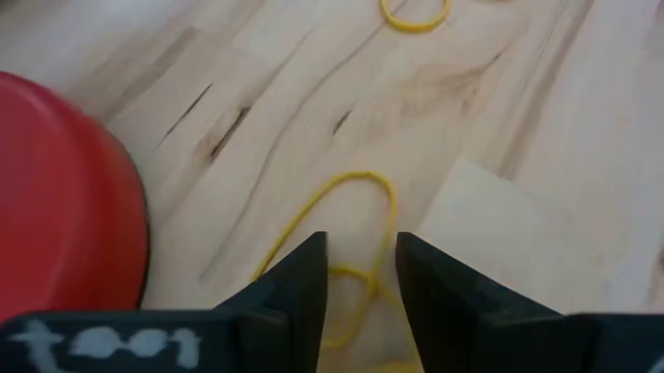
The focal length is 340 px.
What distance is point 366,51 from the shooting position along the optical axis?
0.143 metres

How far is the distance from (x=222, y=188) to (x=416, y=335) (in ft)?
0.268

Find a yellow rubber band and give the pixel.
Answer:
(348, 224)

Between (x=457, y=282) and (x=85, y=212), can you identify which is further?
(x=85, y=212)

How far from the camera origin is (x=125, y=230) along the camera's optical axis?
0.341 feet

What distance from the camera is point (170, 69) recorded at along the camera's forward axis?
5.63 inches

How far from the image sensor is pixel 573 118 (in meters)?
0.128

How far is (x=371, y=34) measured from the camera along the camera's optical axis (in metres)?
0.146

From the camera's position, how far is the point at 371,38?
145 mm

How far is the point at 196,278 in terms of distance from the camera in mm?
112

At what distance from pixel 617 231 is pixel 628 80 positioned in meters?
0.066

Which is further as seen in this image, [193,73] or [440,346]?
[193,73]

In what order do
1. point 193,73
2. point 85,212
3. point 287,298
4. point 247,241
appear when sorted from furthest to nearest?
point 193,73 > point 247,241 > point 85,212 > point 287,298

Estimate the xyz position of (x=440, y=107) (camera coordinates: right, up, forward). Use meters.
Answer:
(0.042, 0.033, 0.132)

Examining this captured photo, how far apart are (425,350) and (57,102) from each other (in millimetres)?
138

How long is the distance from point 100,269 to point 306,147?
76mm

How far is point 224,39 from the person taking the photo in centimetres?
14.8

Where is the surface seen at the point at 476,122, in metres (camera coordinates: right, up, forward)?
(0.055, 0.026, 0.129)
